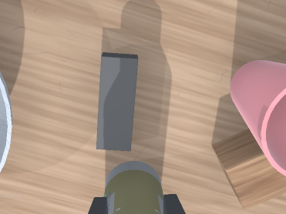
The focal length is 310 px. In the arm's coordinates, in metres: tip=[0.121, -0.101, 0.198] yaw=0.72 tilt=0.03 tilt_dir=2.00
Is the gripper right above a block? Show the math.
Block: at (116, 101)
Going straight down, the gripper lands at: (131, 113)
Offset right in the image: about -0.012 m
Offset up in the image: about 0.012 m
Image right, in the arm's axes = (cos(yaw), sin(yaw)) = (cos(0.72), sin(0.72)) = (0.752, 0.659)
Image up, in the arm's axes = (-sin(yaw), cos(yaw)) = (-0.659, 0.752)
Move = offset right * image right + offset up * image up = -0.012 * (0.752, 0.659) + 0.012 * (-0.659, 0.752) = (-0.017, 0.001) m
Goal = tip + move = (0.121, -0.101) + (-0.017, 0.001) = (0.104, -0.100) m
Distance to move = sqrt((-0.017)^2 + 0.001^2) = 0.017 m
Lined up (within 0.02 m)? 0.017 < 0.02, so yes
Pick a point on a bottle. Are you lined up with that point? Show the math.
Bottle: at (135, 208)
Going straight down, the gripper lands at: (131, 113)
Offset right in the image: about -0.001 m
Offset up in the image: about -0.055 m
Image right, in the arm's axes = (cos(yaw), sin(yaw)) = (cos(0.72), sin(0.72)) = (0.752, 0.659)
Image up, in the arm's axes = (-sin(yaw), cos(yaw)) = (-0.659, 0.752)
Move = offset right * image right + offset up * image up = -0.001 * (0.752, 0.659) + (-0.055) * (-0.659, 0.752) = (0.035, -0.042) m
Goal = tip + move = (0.121, -0.101) + (0.035, -0.042) = (0.156, -0.143) m
Distance to move = sqrt(0.035^2 + (-0.042)^2) = 0.055 m
Lined up (within 0.02 m)? 0.055 >= 0.02, so no
